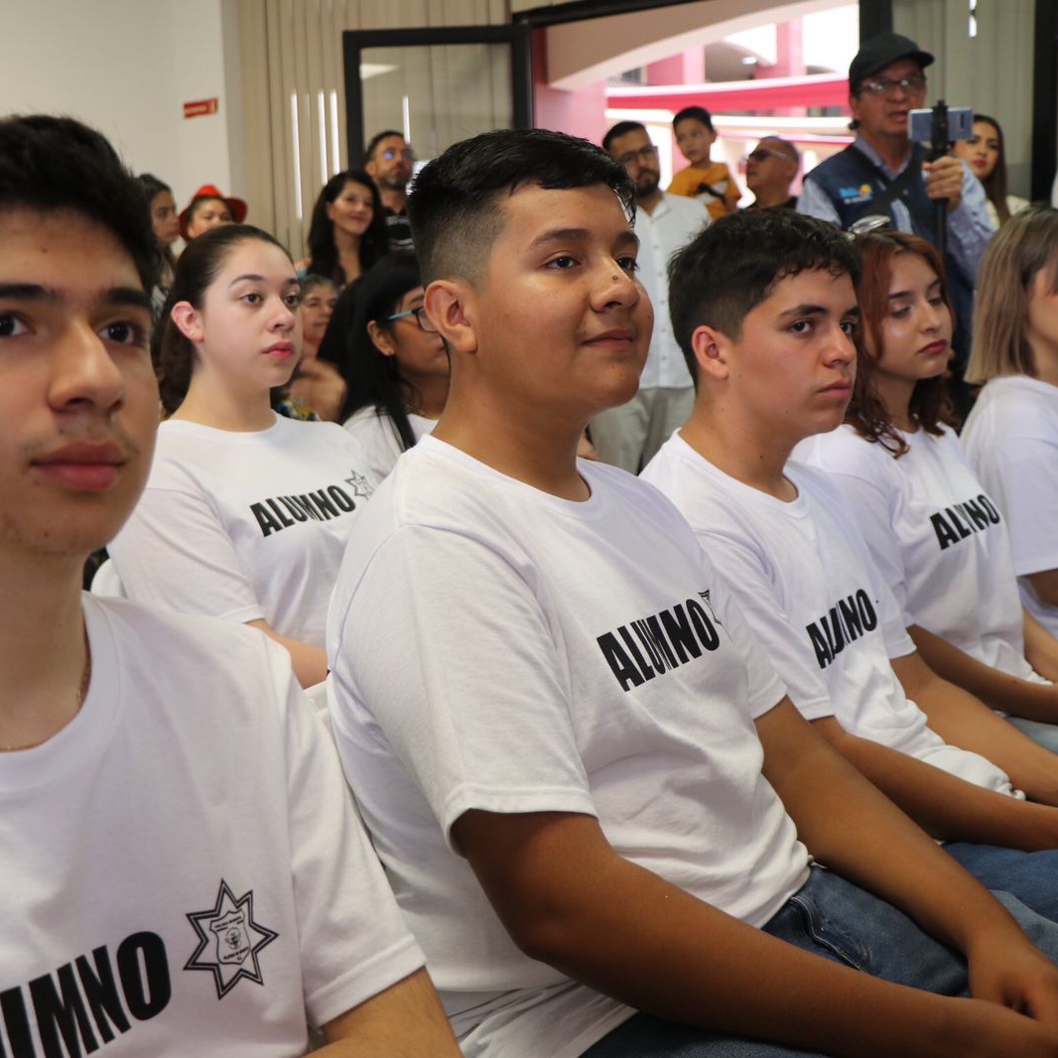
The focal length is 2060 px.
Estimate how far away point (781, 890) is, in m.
1.953
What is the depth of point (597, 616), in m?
1.910
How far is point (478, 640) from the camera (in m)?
1.799
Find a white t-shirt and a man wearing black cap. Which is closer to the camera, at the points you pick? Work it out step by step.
White t-shirt: at (545, 719), depth ~ 179.0 cm
Man wearing black cap: at (900, 171), depth ~ 436.7 cm
Compare the depths: 179.0 < 436.7
Closer to the camera: white t-shirt
